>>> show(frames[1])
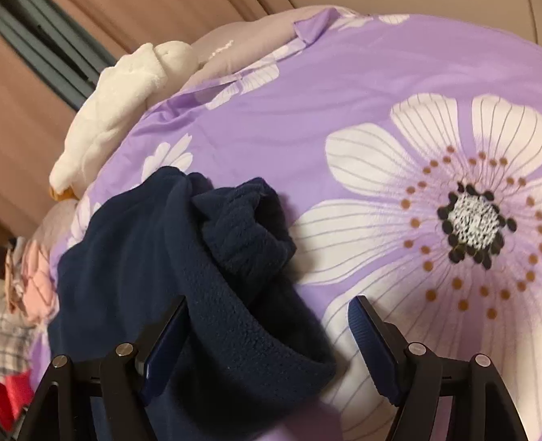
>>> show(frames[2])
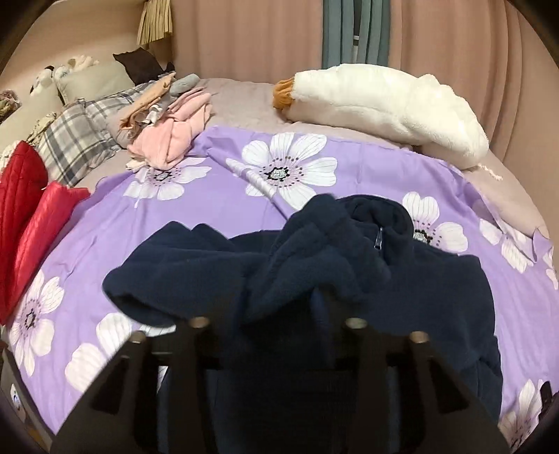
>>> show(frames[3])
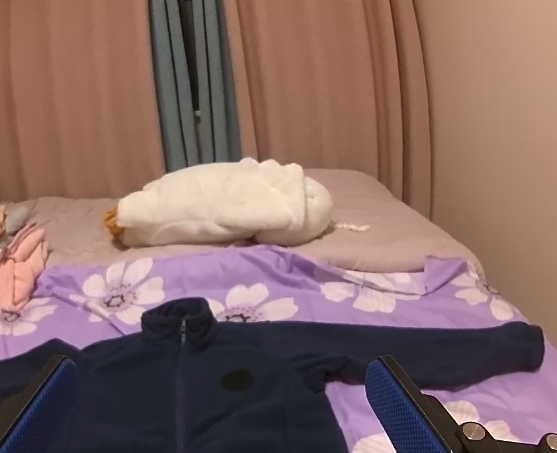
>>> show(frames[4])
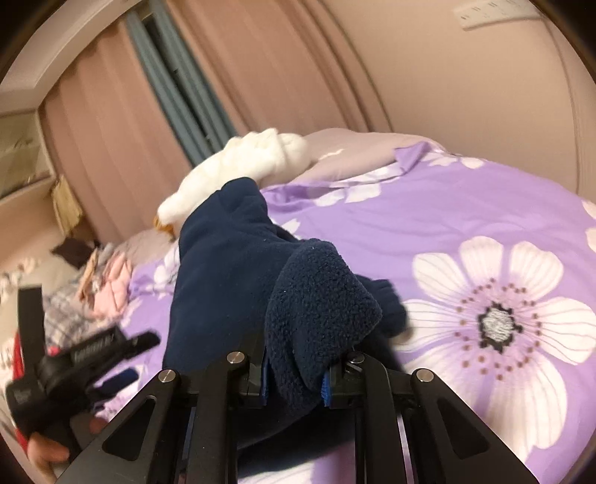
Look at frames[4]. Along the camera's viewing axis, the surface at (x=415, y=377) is 6.6cm out.
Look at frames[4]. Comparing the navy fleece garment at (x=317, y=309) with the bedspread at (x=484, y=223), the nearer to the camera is the navy fleece garment.
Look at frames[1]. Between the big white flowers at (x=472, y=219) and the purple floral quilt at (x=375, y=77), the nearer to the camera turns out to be the big white flowers.
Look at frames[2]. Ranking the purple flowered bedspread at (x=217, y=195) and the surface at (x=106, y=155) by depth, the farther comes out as the surface at (x=106, y=155).
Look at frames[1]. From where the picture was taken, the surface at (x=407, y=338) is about 9.0cm away.
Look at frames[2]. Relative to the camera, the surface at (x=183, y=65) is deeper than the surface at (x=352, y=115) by 59.1cm.
